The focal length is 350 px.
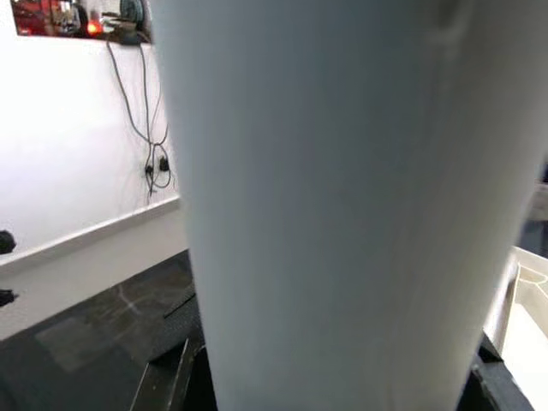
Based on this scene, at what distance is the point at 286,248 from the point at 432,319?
0.083 feet

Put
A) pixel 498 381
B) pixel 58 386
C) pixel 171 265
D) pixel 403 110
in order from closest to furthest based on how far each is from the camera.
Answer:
1. pixel 403 110
2. pixel 498 381
3. pixel 58 386
4. pixel 171 265

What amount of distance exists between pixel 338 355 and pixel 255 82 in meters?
0.04

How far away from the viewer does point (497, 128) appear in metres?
0.04

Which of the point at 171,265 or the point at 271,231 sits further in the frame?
the point at 171,265

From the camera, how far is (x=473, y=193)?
4.6 cm

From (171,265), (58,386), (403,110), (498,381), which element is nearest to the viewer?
(403,110)

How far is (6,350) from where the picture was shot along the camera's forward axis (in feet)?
0.97

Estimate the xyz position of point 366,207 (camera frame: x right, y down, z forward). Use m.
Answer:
(0.012, 0.001, 0.045)

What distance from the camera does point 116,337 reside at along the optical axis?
32.1cm

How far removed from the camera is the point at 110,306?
353mm

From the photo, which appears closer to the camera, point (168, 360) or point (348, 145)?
point (348, 145)

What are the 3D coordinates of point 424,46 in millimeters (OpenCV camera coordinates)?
(17, -17, 38)

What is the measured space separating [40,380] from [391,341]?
32.9 centimetres

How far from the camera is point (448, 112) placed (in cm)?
4.1

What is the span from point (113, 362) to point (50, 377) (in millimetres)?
47

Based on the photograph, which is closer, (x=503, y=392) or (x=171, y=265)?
(x=503, y=392)

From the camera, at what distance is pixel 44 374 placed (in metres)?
0.28

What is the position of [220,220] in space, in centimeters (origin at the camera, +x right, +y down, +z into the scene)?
(-0.8, 0.3, 5.2)

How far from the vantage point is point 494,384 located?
61mm

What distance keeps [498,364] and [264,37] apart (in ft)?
0.23

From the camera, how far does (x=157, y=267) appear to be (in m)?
0.41
